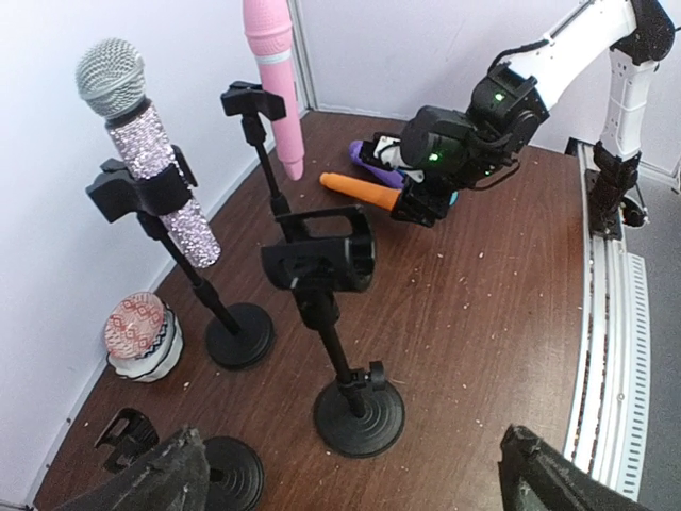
Which horizontal and vertical shift centers the end effector on the glitter microphone seen at x=110, y=79? Round it. Write numbers in words.
Answer: sixteen centimetres to the left and twelve centimetres up
Fingertips to the stand seen at x=358, y=409, what's the distance? Round it. Write numbers in words.
Answer: thirty-two centimetres
Would you say the pink microphone seen at x=268, y=23 is less than 19 centimetres from the gripper's fingertips? (Y/N)
Answer: N
Would the gripper still be short of the glitter microphone seen at x=110, y=79 after advancing 7.6 centimetres in the direction it points? (Y/N)
Answer: Y
